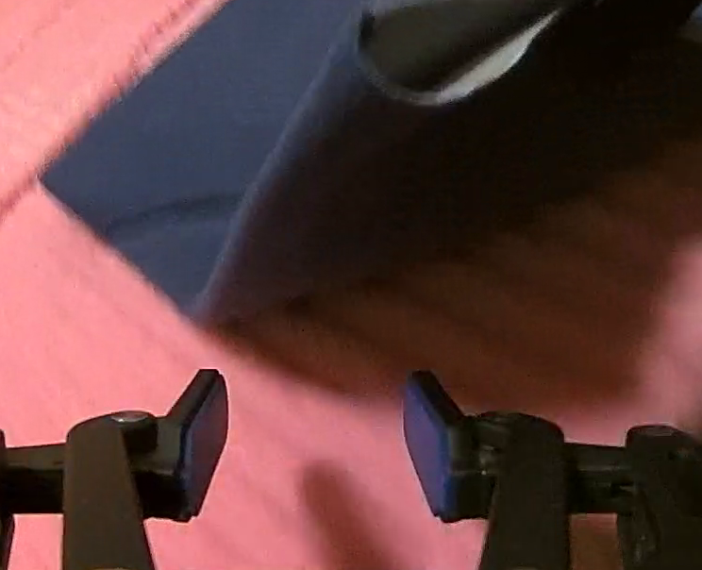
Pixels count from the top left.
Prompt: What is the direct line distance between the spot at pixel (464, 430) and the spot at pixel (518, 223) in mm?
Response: 130 mm

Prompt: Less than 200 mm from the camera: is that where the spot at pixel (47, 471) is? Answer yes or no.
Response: yes

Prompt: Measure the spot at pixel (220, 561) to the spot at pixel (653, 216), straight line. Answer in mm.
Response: 169 mm

